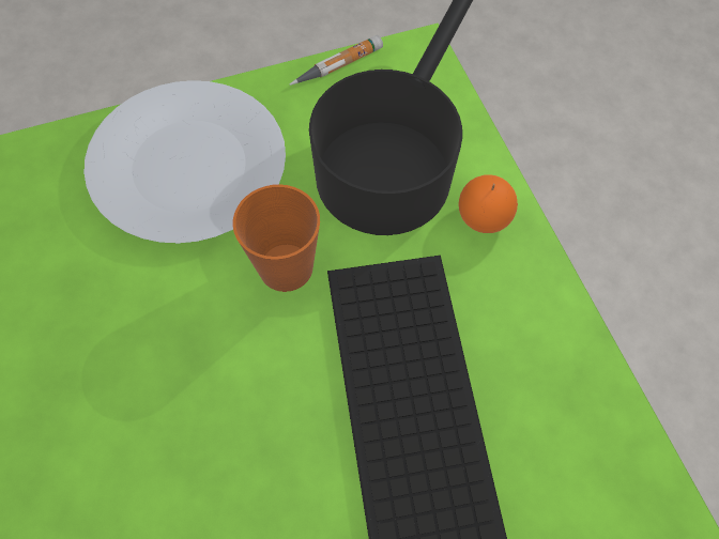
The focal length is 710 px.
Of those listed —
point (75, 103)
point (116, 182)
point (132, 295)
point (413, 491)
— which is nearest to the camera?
point (413, 491)

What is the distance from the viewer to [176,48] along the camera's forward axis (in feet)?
6.299

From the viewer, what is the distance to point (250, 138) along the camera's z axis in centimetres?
88.1

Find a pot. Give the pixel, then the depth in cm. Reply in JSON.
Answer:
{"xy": [388, 142], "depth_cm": 88.5}

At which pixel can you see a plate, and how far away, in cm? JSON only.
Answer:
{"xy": [182, 159], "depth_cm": 87.2}

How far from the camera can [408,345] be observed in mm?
755

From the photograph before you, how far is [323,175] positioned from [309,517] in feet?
1.162

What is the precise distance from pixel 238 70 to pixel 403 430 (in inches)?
55.54

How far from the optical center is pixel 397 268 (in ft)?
2.599

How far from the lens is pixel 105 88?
185.8cm

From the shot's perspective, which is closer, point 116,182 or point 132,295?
point 132,295

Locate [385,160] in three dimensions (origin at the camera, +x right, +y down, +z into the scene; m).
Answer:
(0.033, -0.134, 0.873)

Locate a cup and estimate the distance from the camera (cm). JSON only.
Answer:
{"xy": [278, 234], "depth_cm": 80.3}

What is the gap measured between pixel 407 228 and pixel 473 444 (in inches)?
10.20

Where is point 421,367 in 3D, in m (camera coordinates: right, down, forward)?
(0.065, 0.103, 0.741)

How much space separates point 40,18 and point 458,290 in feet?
5.459

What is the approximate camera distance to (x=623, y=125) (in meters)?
1.818

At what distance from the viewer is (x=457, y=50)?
1.927m

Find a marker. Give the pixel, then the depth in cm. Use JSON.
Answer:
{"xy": [341, 59], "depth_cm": 92.9}

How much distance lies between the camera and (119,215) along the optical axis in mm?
822

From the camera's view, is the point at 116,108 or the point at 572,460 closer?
the point at 572,460
